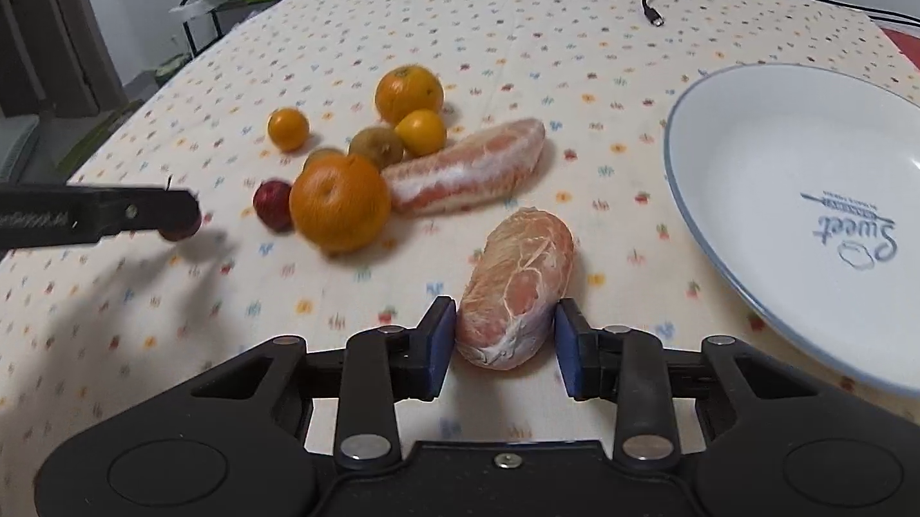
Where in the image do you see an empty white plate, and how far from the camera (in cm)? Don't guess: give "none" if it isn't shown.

[785, 129], 23 centimeters

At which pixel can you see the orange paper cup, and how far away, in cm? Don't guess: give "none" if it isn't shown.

none

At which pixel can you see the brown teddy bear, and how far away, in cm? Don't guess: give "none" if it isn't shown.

none

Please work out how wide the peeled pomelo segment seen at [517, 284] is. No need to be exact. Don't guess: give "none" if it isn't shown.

3 centimeters

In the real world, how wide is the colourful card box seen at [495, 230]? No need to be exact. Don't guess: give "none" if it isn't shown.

none

